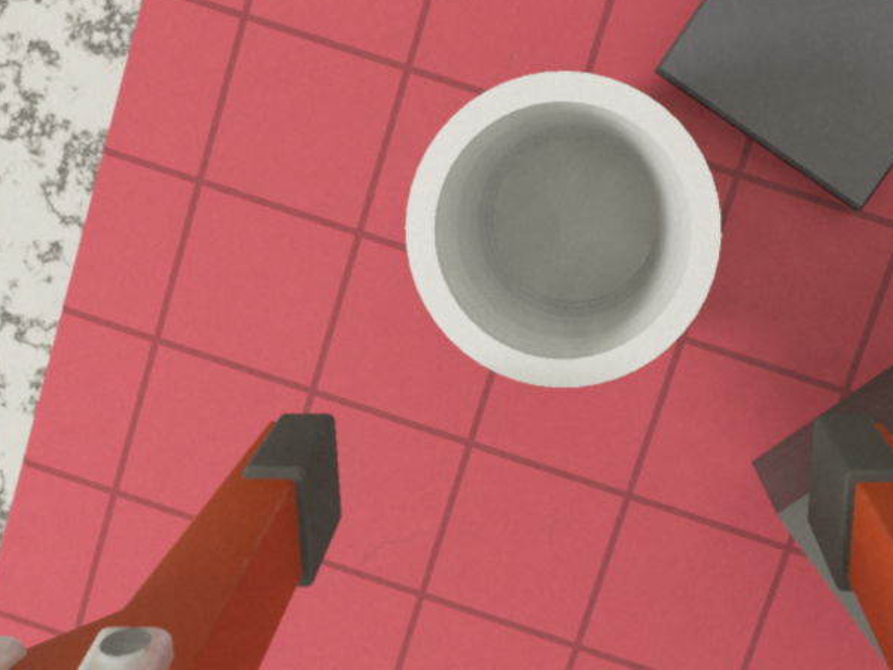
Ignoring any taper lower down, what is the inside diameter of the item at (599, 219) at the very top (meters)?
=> 0.041
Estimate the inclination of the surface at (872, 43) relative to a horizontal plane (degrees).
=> 0
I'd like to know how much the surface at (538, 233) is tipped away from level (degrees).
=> 0
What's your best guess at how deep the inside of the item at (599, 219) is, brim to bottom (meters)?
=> 0.055
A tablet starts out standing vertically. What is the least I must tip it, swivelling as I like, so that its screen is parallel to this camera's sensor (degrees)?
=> 78
